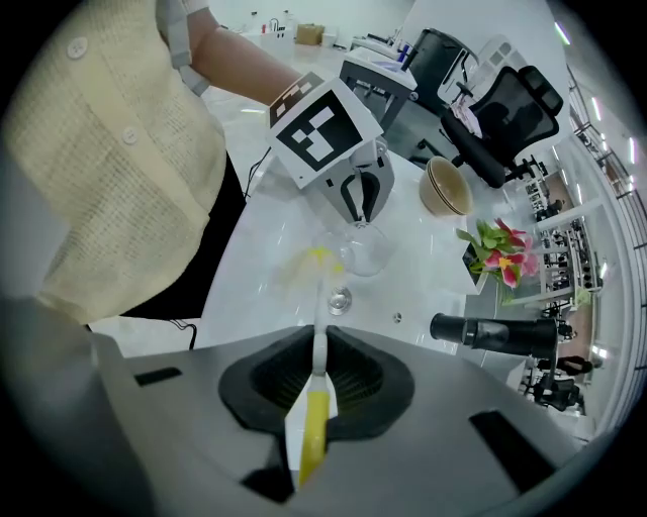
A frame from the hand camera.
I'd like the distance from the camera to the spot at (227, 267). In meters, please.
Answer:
0.175 m.
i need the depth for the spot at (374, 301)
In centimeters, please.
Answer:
20.8 cm.
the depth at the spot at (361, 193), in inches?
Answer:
9.0 in.
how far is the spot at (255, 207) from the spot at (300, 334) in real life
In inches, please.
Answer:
6.9 in.
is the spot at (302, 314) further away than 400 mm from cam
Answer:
Nope.
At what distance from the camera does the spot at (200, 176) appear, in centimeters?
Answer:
13.6 cm.
